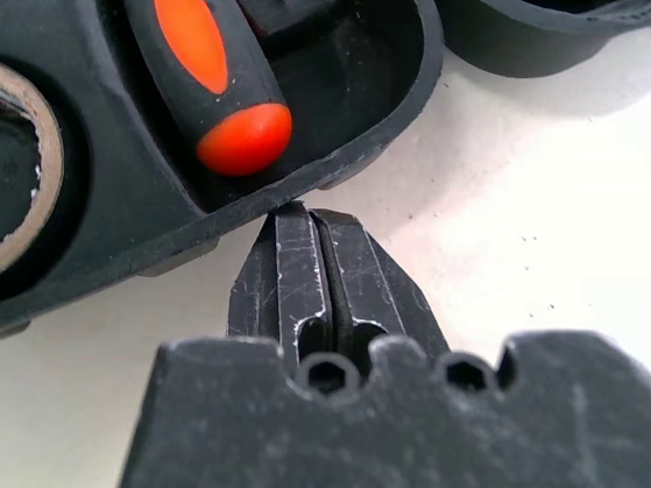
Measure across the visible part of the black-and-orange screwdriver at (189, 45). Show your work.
Real size ≈ 2.5 cm
Edges: (148, 66), (245, 17)
Size in the image = √((245 − 148)² + (66 − 17)²) = 109 px
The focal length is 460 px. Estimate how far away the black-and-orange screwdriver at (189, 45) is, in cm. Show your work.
Depth = focal length × real size ÷ size in the image = 460 × 2.5 ÷ 109 = 10.6 cm
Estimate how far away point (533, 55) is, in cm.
11.9
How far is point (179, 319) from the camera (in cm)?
11.8
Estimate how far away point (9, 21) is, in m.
0.11
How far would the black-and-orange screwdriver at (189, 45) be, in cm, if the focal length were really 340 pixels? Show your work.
Depth = focal length × real size ÷ size in the image = 340 × 2.5 ÷ 109 = 7.8 cm
